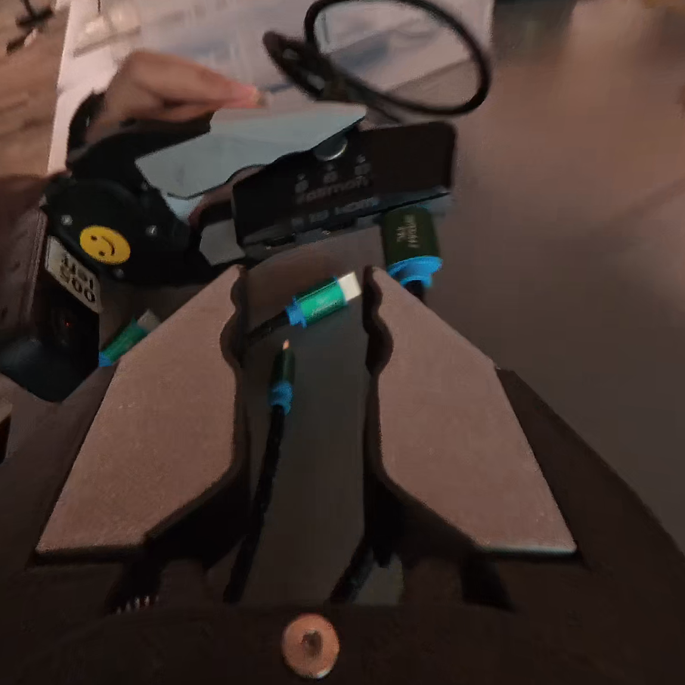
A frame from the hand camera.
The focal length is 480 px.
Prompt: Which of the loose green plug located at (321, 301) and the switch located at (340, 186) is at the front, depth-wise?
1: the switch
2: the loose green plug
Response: 1

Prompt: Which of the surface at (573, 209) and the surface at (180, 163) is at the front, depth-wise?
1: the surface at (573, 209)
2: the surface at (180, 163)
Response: 2

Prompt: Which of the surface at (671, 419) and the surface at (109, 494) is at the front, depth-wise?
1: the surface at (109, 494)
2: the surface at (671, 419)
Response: 1

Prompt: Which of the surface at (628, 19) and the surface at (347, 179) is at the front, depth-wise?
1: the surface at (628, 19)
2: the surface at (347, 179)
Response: 2

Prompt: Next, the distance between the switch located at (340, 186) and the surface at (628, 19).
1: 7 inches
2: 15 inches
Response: 2

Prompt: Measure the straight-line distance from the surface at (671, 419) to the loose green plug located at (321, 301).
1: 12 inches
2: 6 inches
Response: 2

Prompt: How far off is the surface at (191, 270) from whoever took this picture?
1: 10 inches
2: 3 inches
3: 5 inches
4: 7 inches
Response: 1

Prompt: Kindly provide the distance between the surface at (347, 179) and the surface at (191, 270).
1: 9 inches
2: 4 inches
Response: 2

